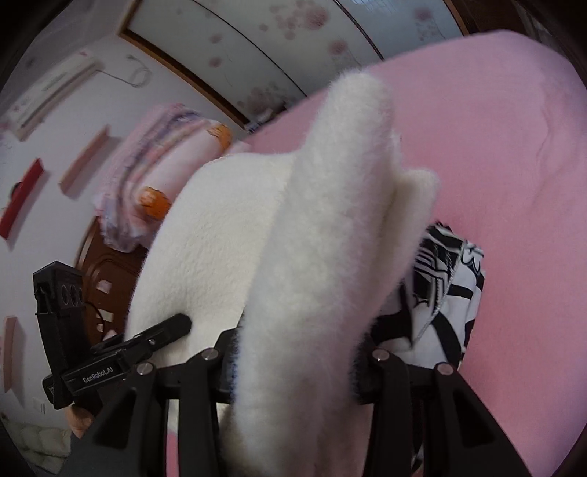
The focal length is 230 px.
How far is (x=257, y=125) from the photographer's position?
1475 mm

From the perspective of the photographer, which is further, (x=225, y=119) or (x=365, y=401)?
(x=225, y=119)

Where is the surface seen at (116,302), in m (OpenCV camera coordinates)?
(-0.921, 0.255, 0.873)

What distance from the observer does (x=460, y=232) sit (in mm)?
225

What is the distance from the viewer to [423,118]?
358 millimetres

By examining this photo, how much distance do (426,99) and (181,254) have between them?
1.960 ft

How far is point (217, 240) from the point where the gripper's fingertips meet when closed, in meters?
0.079

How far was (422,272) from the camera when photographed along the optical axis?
167mm

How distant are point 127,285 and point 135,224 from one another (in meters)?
0.461

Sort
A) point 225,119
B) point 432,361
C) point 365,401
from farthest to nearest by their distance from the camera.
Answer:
point 225,119 > point 432,361 > point 365,401

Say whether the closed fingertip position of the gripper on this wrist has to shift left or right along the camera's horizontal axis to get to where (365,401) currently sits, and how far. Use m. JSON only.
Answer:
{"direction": "right", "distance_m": 0.024}

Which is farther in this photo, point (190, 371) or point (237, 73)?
point (237, 73)

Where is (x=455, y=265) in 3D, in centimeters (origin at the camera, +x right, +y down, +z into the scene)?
(13.8, 1.0, 15.6)

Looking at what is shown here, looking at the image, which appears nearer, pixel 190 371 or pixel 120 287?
pixel 190 371

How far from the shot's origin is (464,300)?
0.143m

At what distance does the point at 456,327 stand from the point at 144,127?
114.7 cm

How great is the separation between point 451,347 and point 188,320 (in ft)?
0.674

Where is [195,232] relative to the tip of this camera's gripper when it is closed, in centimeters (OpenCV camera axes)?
(-7.8, -5.3, 3.4)

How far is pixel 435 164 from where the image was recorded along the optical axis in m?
0.295

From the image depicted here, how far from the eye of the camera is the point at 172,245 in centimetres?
16.1

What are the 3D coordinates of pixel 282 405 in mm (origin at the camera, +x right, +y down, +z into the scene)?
(-3, 46, 57)

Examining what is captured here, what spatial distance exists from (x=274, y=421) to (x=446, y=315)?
0.153m

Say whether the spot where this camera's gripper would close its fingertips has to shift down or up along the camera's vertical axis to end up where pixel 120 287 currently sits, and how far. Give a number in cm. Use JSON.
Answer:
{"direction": "down", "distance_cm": 14.4}

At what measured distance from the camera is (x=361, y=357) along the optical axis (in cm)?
7.8

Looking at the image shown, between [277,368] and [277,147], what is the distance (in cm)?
90.4

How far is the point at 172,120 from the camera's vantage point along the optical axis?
0.762 metres

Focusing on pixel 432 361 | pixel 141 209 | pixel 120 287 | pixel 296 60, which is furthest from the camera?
pixel 296 60
